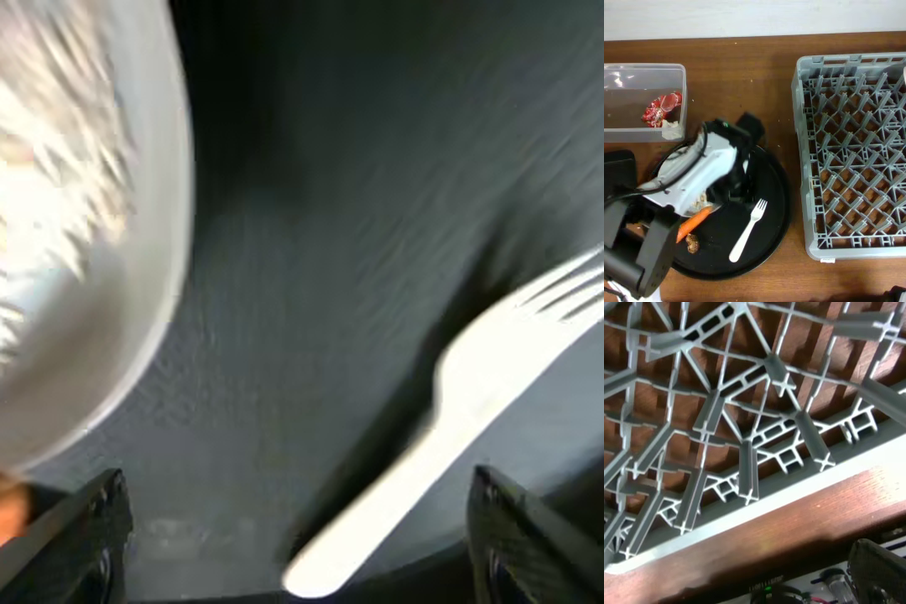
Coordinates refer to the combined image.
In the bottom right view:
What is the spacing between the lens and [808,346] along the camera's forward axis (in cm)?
22.5

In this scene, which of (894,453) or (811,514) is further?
(811,514)

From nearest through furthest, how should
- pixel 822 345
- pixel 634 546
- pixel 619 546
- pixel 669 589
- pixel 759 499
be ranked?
pixel 634 546 < pixel 822 345 < pixel 759 499 < pixel 619 546 < pixel 669 589

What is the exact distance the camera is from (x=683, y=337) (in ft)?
0.649

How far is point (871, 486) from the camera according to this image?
0.287 m

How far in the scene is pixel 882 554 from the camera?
3.29 inches

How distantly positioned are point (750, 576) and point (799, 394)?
0.235 m

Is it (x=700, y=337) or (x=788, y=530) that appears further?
(x=788, y=530)

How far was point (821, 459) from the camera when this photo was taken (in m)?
0.166

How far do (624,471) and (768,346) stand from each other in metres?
0.180

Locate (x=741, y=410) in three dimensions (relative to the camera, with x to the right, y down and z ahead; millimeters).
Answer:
(-12, -37, 240)

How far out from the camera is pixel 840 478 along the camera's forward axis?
246 mm

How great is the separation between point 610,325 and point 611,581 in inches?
12.80

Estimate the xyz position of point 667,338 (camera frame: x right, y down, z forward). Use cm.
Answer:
(-6.0, -7.8, 18.0)

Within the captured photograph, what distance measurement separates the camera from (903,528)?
30.5 centimetres

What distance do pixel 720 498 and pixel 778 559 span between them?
0.380ft

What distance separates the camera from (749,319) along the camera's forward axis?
0.199 meters
